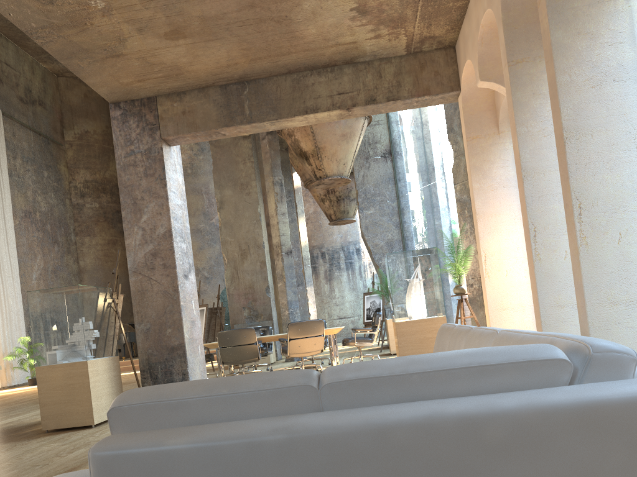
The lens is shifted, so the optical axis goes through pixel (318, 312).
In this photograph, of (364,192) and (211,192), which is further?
(211,192)

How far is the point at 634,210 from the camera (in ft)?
11.5

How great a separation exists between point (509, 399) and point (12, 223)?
19.1 metres

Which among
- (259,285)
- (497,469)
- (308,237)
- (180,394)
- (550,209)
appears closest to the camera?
(497,469)

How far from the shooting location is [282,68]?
643cm

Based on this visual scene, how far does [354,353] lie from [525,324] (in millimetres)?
6672

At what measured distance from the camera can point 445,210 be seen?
26512mm

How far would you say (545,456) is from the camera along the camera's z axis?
111cm

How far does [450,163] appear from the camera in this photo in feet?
50.3

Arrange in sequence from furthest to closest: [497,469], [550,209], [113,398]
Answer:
1. [113,398]
2. [550,209]
3. [497,469]

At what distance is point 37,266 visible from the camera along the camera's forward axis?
60.5 feet

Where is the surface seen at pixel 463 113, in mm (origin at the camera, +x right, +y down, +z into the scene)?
(1713, -2343, 6447)

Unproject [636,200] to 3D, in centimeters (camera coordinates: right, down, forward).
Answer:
(203, -72, 349)

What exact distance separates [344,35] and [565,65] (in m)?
3.00

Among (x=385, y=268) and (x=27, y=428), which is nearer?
(x=27, y=428)

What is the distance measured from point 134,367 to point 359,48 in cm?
478

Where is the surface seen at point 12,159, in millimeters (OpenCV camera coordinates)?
(-9952, -4968, 17794)

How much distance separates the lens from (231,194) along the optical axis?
13.7 metres

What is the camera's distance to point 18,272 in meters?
17.2

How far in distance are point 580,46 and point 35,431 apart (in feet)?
20.5

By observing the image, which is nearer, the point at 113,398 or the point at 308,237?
the point at 113,398

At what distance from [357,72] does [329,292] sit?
44.7 feet

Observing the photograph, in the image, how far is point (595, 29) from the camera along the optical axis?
3.52 metres
